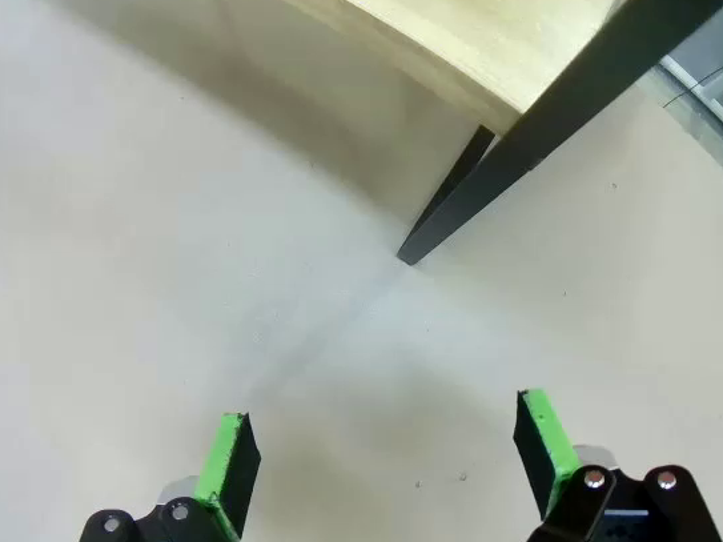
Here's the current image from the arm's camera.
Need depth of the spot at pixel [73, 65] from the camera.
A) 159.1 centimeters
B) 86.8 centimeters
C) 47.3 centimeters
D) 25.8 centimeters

D

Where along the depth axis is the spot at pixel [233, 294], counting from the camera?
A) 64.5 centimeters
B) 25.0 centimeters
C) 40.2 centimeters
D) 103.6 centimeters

B

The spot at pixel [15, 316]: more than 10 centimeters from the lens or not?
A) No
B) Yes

B

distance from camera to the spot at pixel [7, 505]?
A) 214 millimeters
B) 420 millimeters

A

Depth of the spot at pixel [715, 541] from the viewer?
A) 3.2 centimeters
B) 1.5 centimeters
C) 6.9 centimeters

C

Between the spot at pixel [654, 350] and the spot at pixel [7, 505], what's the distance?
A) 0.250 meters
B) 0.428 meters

B

